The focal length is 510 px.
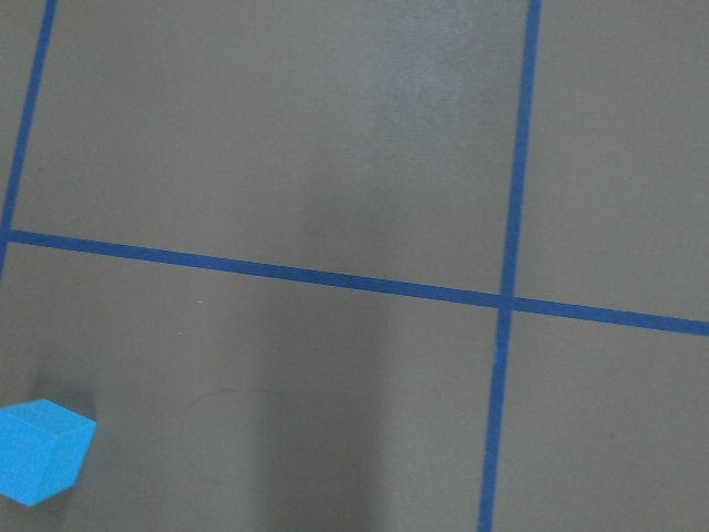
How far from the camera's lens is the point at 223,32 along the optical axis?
0.42 meters

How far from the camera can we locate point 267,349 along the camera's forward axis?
39.0cm

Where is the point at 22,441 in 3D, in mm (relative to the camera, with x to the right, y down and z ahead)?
(-225, 121, 345)

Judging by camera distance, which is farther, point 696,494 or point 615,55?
point 615,55

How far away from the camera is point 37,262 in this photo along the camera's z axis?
412 millimetres

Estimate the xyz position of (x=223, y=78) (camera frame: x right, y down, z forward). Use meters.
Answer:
(-0.107, -0.151, 0.415)

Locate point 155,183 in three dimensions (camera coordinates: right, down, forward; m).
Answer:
(-0.160, -0.065, 0.410)

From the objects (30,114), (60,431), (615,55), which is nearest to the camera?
(60,431)

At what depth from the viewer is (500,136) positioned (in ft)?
1.29

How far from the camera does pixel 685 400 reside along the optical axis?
0.36 meters

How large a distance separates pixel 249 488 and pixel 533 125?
0.35 metres

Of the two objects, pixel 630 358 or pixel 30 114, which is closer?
pixel 630 358

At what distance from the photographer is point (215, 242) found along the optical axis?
0.40 metres

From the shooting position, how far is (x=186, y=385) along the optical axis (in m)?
0.39

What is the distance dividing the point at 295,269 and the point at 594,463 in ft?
0.85

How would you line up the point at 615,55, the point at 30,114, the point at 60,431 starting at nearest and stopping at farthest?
the point at 60,431 → the point at 615,55 → the point at 30,114

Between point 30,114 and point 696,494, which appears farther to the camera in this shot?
point 30,114

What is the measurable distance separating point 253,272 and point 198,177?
88 millimetres

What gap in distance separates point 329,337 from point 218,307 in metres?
0.09

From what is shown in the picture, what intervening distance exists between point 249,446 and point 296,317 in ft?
0.33

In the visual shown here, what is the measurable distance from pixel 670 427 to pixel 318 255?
0.926 ft

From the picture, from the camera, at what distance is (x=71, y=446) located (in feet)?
1.21

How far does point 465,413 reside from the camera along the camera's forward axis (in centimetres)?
37.3
